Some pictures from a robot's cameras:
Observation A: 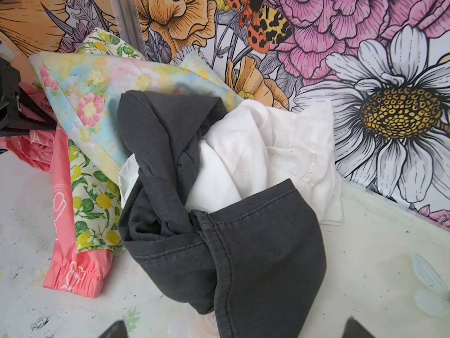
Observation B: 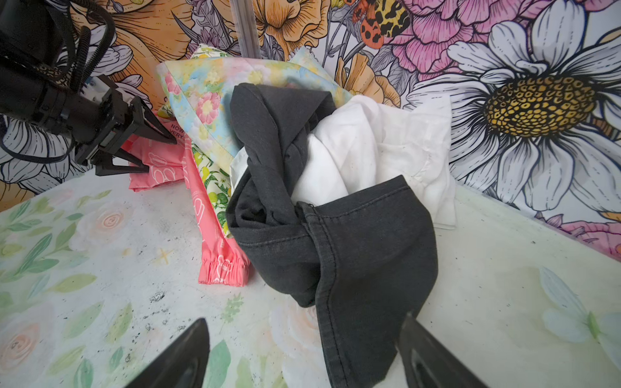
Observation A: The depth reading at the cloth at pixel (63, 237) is 0.305 m.
